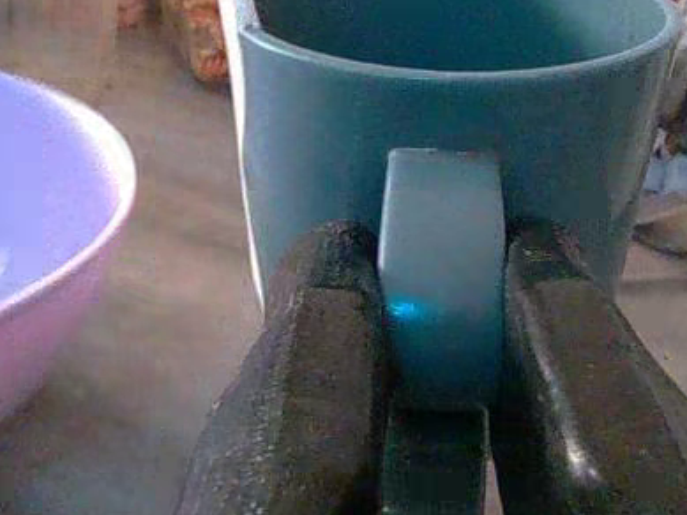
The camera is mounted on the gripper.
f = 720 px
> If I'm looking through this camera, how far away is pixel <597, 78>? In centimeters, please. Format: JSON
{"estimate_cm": 9.8}
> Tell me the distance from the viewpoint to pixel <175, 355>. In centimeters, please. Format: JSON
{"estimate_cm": 21.3}
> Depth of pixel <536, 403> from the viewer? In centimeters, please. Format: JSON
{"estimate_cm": 6.3}
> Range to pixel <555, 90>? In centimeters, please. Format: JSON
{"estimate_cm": 9.4}
